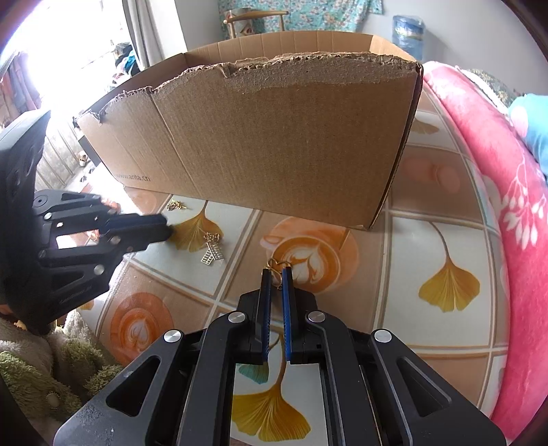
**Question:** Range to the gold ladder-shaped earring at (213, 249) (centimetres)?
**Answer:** The gold ladder-shaped earring at (213, 249) sits about 16.2 cm away.

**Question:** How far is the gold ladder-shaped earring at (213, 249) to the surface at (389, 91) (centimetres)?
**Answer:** ~15.8 cm

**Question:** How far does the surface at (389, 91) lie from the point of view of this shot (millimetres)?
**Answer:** 69 mm.

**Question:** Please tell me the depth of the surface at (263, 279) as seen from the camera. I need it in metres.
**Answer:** Looks like 0.119 m.

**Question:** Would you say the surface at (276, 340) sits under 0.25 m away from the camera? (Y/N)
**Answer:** Y

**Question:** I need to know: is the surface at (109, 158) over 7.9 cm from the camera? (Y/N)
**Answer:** Y

